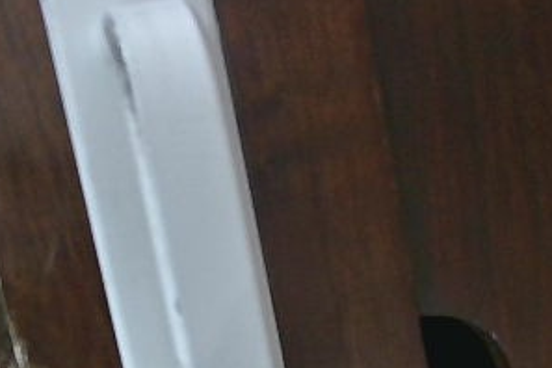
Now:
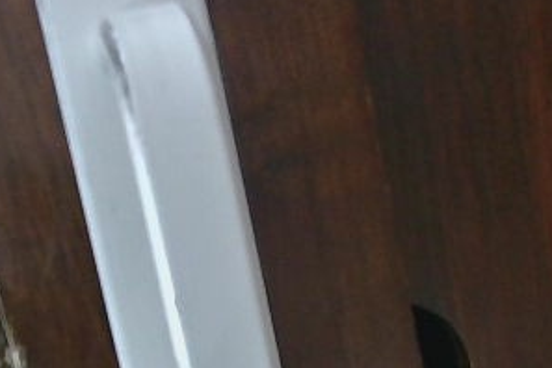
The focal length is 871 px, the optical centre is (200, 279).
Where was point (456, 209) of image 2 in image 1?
[503, 213]
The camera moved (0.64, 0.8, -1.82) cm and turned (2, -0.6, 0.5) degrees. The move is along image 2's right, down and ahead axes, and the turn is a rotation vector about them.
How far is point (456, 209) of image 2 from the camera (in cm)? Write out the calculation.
In image 1: (503, 213)
Lens distortion: small
Corrected for the turn = (503, 213) rotated by (-2, 0.6, -0.5) degrees = (512, 241)
Shift in x = 512 - 456 = 56 px
Pixels from centre = 512 - 200 = 312 px
Depth = (focal length · move right - pixels from centre · move ahead) / shift = (871 · 0.64 - 312 · (-1.82)) / 56 = (557.44 - (-567.84)) / 56 = 1125.28 / 56 = 20.1 cm
